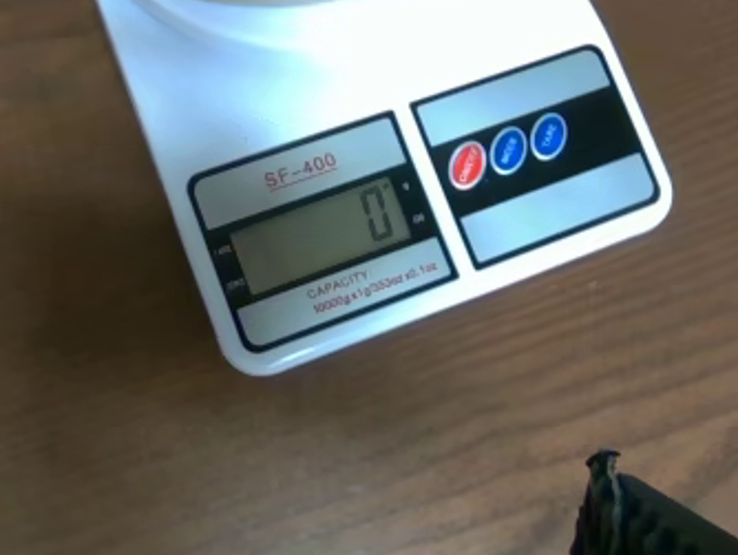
Would the tool's pointing direction hit within 50 mm of the scale at (398, 135)?
A: Yes B: No
A: Yes
how far do I still have to push forward to be even with the scale at (398, 135)
A: 233 mm B: 145 mm
B: 145 mm
